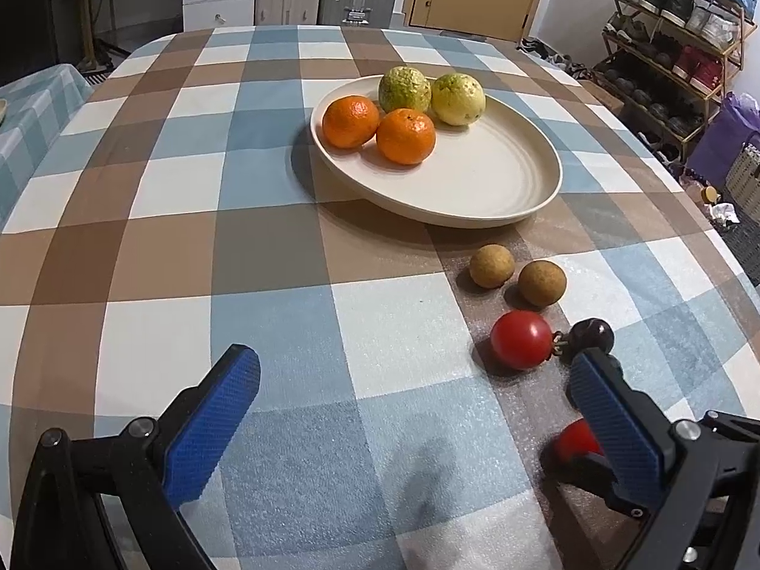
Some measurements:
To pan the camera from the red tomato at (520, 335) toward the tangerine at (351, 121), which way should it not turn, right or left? right
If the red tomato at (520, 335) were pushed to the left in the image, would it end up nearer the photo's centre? yes
